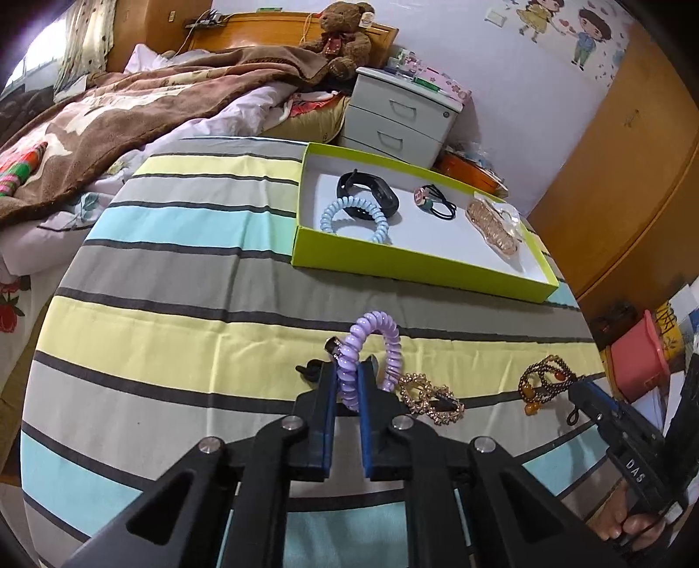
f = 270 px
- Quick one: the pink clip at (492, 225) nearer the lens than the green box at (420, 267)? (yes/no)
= No
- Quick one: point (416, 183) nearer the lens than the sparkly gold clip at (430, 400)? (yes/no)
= No
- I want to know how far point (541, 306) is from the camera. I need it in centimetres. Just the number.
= 25.0
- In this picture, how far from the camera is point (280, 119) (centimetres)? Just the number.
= 63.8
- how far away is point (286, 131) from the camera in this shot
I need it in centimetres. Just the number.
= 67.9
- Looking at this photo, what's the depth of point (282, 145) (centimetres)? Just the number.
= 28.9
